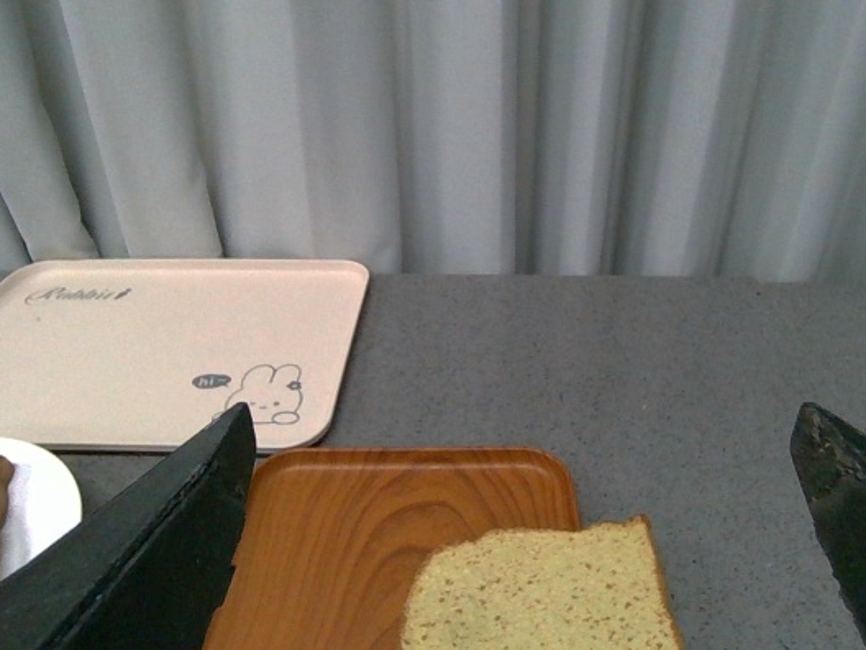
Find the gripper-frame vertical offset from the pointing axis to the plate at (41, 493). (in cm) Leave out the unit. Count up as positive.

-25.4

How much up-down offset separates the orange tray at (345, 526) from the TCP's approach line in the tool frame? (in cm) Leave out the unit. Count up as positive.

-28.0

Camera view: the plate at (41, 493) left or right of the gripper?

left

Compute the distance along the gripper's forward axis from the finger tips to the orange tray at (345, 526). (in cm) Leave out the unit.

20.4

From the camera, how far is the plate at (41, 493)? (in cm) Leave out the unit.

40.6

What lateral offset do the fingertips have to make up to be aligned with the orange tray at (345, 526)? (in cm) Leave out the unit. Use signs: + is right.

-8.0

